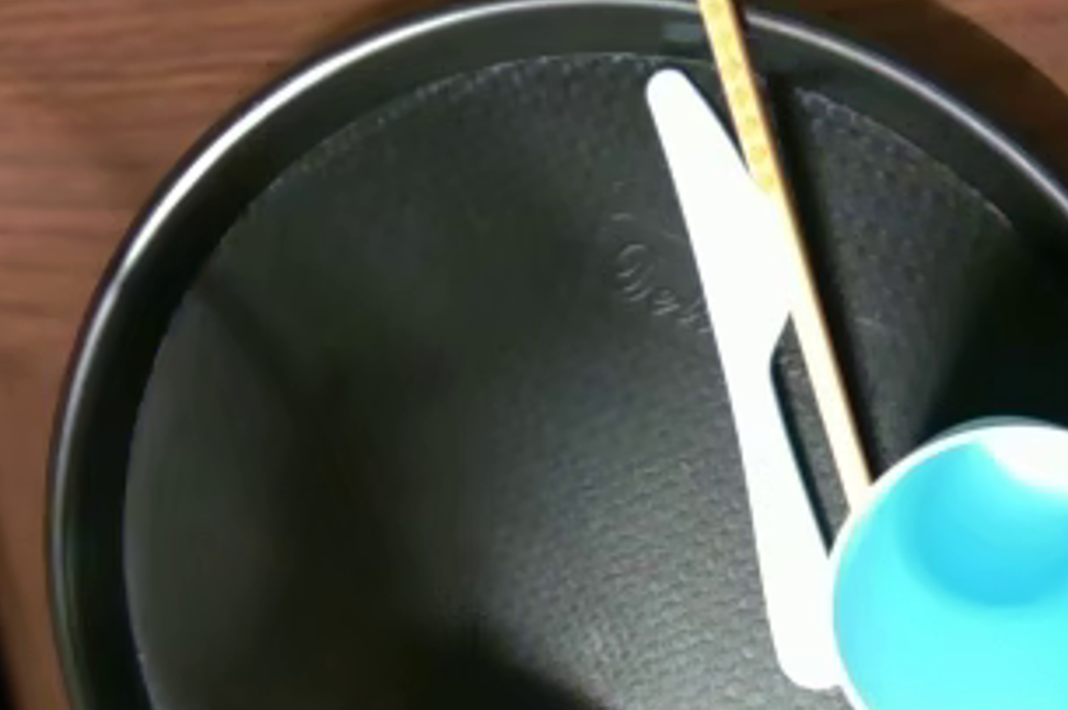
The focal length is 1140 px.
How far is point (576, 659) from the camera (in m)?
0.348
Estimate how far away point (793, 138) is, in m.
0.297
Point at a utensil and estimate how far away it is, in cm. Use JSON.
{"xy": [723, 208], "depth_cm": 29.9}
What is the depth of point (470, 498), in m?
0.345
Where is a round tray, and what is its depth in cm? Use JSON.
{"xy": [404, 578], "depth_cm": 35.7}
